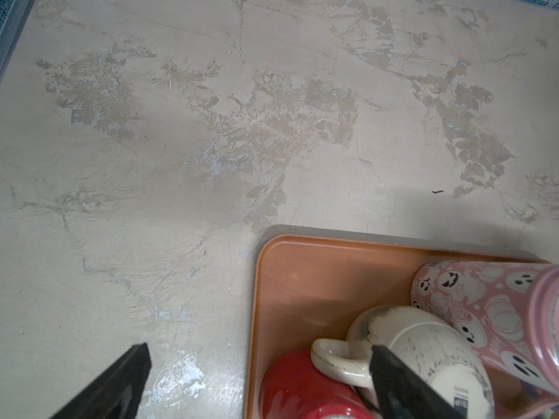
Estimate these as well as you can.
distance camera point x=369, y=274
a: 1.210 m
b: 2.522 m
c: 0.581 m
d: 0.279 m
d
Find the depth of point x=333, y=15.
a: 0.636 m
b: 1.188 m
c: 0.341 m
c
Point x=333, y=302 is how far from the camera?
a: 0.168 m
b: 0.068 m
c: 0.266 m
d: 0.107 m
c
closer one? point x=302, y=94 / point x=115, y=368
a: point x=302, y=94
b: point x=115, y=368
b
What's the range from the camera to point x=307, y=116?
a: 0.304 m
b: 0.154 m
c: 0.599 m
a
